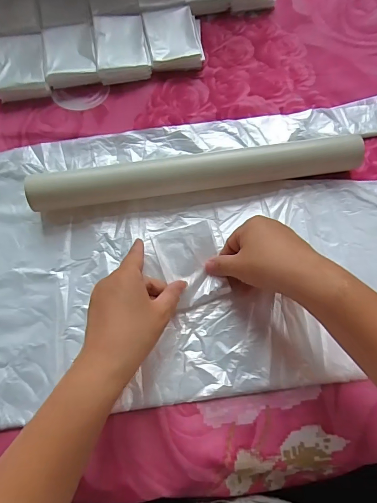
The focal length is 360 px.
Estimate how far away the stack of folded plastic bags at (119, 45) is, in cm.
46.9
